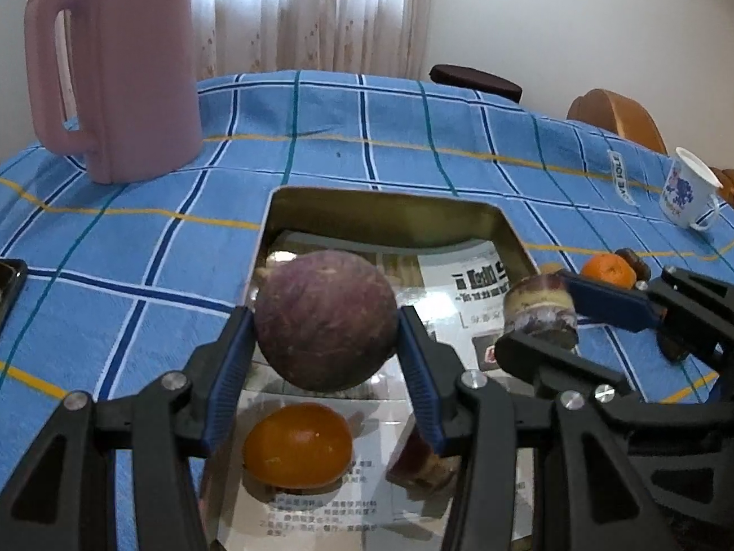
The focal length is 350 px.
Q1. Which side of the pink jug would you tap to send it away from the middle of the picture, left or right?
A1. right

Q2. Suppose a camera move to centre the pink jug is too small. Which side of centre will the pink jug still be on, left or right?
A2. left

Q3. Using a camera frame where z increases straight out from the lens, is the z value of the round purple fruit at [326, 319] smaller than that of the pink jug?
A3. yes

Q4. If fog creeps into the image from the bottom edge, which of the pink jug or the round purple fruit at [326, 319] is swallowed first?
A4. the round purple fruit

